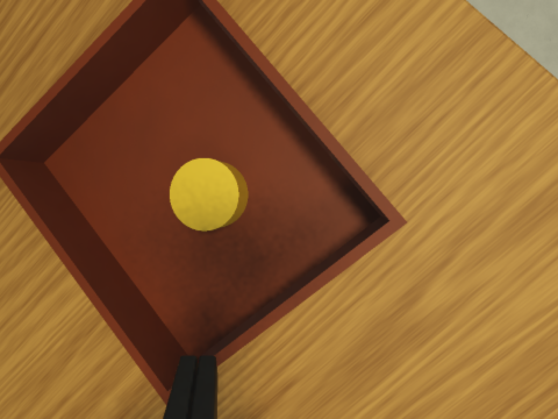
Distance from the tray @ (128, 162) to the point at (23, 413), in meters?
Answer: 0.207 metres
Distance from the cap @ (208, 194) to the point at (214, 219), in meters?
Answer: 0.014 metres
Distance from the point at (170, 260) to the point at (81, 115), in meters?
Answer: 0.113 metres
Distance from the point at (423, 163) to the point at (27, 346), in meters?
Answer: 0.301 metres
camera to the tray @ (128, 162) distance pls
Answer in meters.
Answer: 0.251 metres
In terms of depth, which comes first from the camera: the point at (23, 413) or the point at (214, 219)?
Answer: the point at (214, 219)
Can you tell how far the point at (423, 163) is from the camera, in meters?
Answer: 0.228 metres
